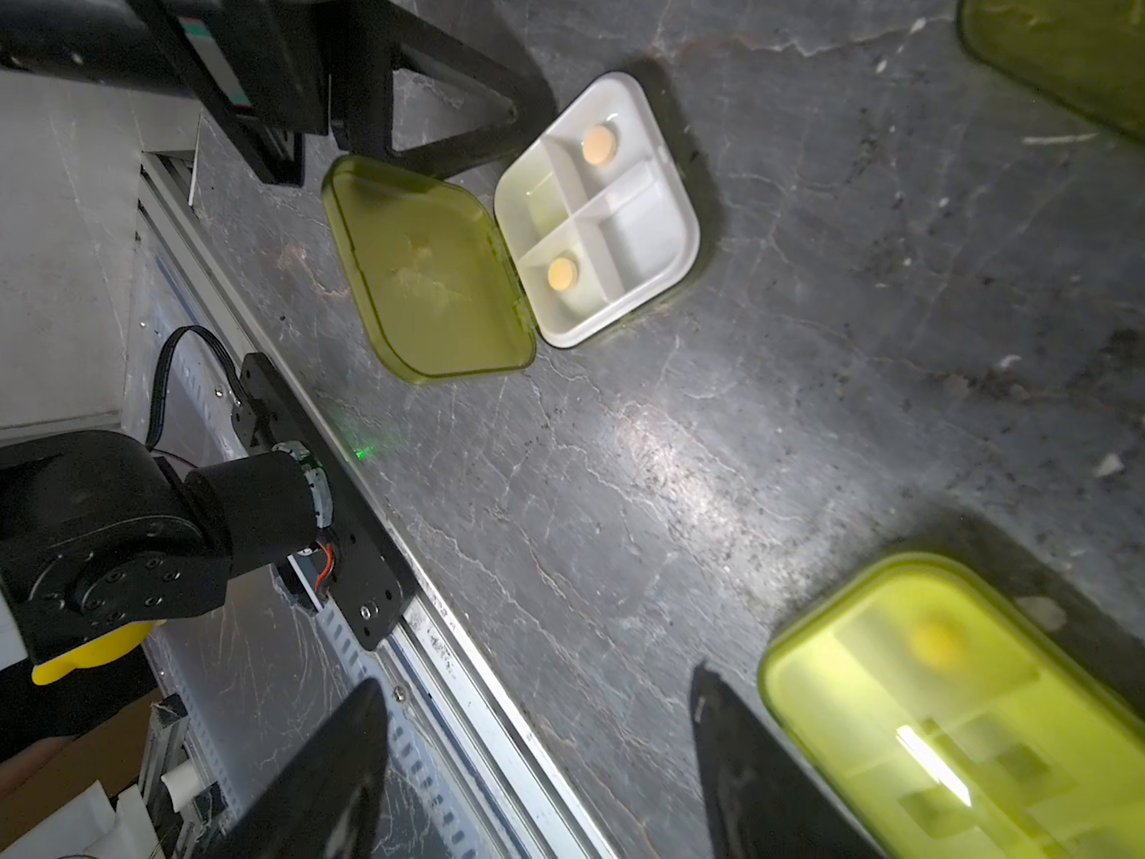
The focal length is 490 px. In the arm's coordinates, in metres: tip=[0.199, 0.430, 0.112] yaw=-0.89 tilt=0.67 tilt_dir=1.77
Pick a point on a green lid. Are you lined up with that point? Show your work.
Green lid: pixel (427, 271)
Where the gripper would land if it went straight down: (715, 533)
Gap right in the image ≈ -0.089 m
Gap up in the image ≈ 0.085 m
Image right, in the arm's axes = (cos(yaw), sin(yaw)) = (cos(-0.89), sin(-0.89)) = (0.629, -0.777)
Image up, in the arm's axes = (-sin(yaw), cos(yaw)) = (0.777, 0.629)
Move = gap right · image right + gap up · image up = -0.089 · (0.629, -0.777) + 0.085 · (0.777, 0.629) = (0.010, 0.123) m
Target = tip + move = (0.199, 0.430) + (0.010, 0.123) = (0.209, 0.553) m
Length of the move = √(0.010² + 0.123²) = 0.123 m
Lined up (within 0.02 m)? 0.123 ≥ 0.02, so no
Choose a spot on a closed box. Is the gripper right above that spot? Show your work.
Closed box: pixel (974, 711)
Where the gripper would land if it went straight down: (715, 533)
Gap right in the image ≈ 0.073 m
Gap up in the image ≈ -0.023 m
Image right, in the arm's axes = (cos(yaw), sin(yaw)) = (cos(-0.89), sin(-0.89)) = (0.629, -0.777)
Image up, in the arm's axes = (-sin(yaw), cos(yaw)) = (0.777, 0.629)
Move = gap right · image right + gap up · image up = 0.073 · (0.629, -0.777) + (-0.023) · (0.777, 0.629) = (0.028, -0.071) m
Target = tip + move = (0.199, 0.430) + (0.028, -0.071) = (0.227, 0.359) m
Length of the move = √(0.028² + (-0.071)²) = 0.076 m
Lined up (within 0.02 m)? 0.076 ≥ 0.02, so no
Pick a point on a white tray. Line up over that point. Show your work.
White tray: pixel (599, 208)
Where the gripper would land if it went straight down: (715, 533)
Gap right in the image ≈ -0.040 m
Gap up in the image ≈ 0.105 m
Image right, in the arm's axes = (cos(yaw), sin(yaw)) = (cos(-0.89), sin(-0.89)) = (0.629, -0.777)
Image up, in the arm's axes = (-sin(yaw), cos(yaw)) = (0.777, 0.629)
Move = gap right · image right + gap up · image up = -0.040 · (0.629, -0.777) + 0.105 · (0.777, 0.629) = (0.056, 0.097) m
Target = tip + move = (0.199, 0.430) + (0.056, 0.097) = (0.255, 0.527) m
Length of the move = √(0.056² + 0.097²) = 0.112 m
Lined up already (within 0.02 m)? 0.112 ≥ 0.02, so no
